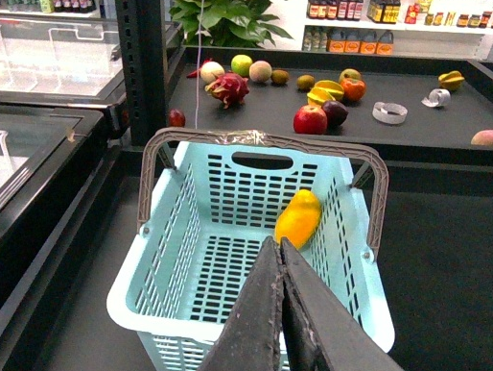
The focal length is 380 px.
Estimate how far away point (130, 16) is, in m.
0.751
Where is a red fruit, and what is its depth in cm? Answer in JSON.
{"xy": [230, 88], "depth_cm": 123.1}
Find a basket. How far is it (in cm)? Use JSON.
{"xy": [211, 209], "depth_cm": 75.3}
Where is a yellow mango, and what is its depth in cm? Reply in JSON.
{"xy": [298, 220], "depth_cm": 67.8}
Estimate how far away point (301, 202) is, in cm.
68.0
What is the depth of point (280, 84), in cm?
145.7
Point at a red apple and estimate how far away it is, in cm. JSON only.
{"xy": [309, 119], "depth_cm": 109.1}
